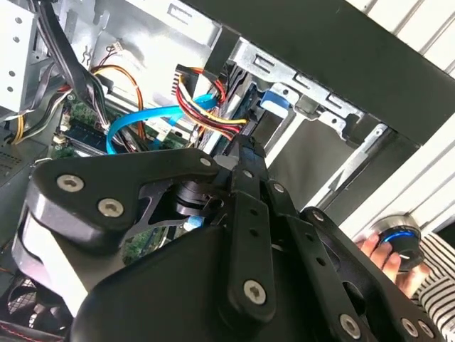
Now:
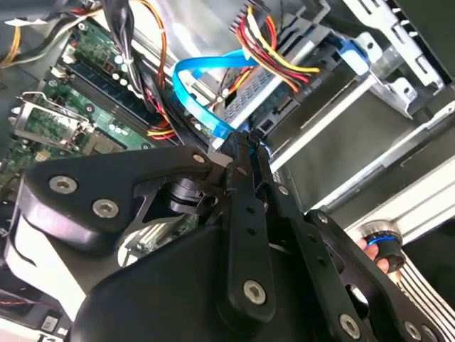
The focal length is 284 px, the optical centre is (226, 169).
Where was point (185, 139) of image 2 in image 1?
hidden
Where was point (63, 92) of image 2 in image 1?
[68, 152]
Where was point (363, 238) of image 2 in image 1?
[377, 235]
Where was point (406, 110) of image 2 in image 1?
[341, 136]
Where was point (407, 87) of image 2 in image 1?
[334, 118]
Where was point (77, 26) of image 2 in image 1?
[66, 98]
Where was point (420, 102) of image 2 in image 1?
[349, 130]
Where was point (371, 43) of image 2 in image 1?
[285, 90]
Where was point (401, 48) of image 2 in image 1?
[308, 92]
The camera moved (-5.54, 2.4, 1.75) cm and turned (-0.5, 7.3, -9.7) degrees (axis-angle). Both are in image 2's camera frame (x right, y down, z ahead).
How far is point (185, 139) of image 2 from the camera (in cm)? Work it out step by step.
Same point in image 1: hidden, so can't triangulate
Depth by eye ≈ 25.3 cm
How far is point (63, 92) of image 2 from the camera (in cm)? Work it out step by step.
Same point in image 1: (68, 152)
Lens distortion: small
Corrected for the turn = (68, 152) rotated by (0.5, -7.3, 9.7) degrees = (23, 116)
Disparity in x = 23 - 63 = -40 px
Pixels from centre = 23 - 226 = -203 px
Depth = (focal length · move right - pixels from centre · move ahead) / disparity = (284 · (-5.54) - (-203) · 1.75) / (-40) = (-1573.36 - (-355.25)) / (-40) = -1218.11 / (-40) = 30.5 cm
